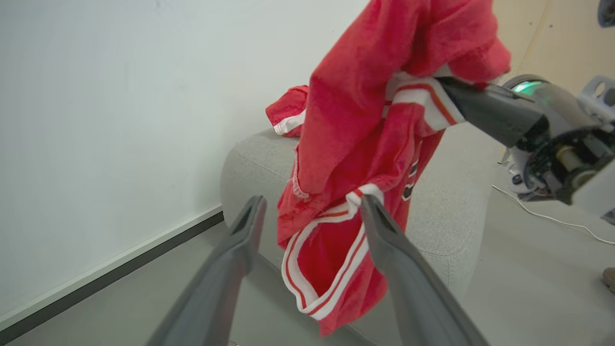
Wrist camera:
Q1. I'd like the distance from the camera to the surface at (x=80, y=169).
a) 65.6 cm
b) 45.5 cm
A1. b

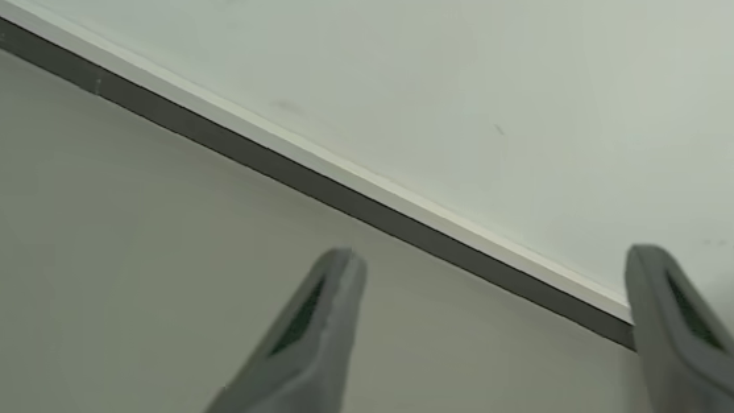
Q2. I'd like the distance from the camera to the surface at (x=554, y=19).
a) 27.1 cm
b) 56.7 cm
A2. b

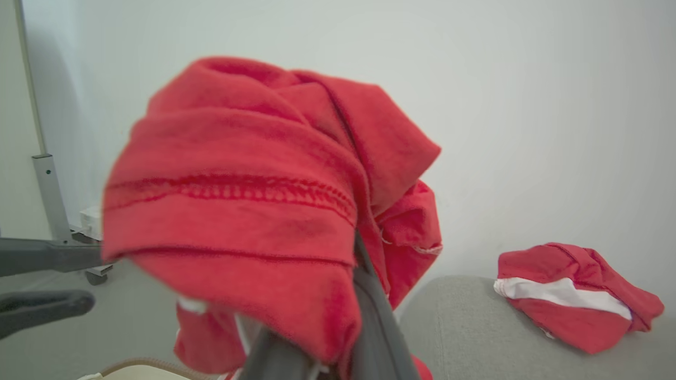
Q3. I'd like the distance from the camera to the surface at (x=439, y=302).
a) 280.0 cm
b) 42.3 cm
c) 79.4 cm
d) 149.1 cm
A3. b

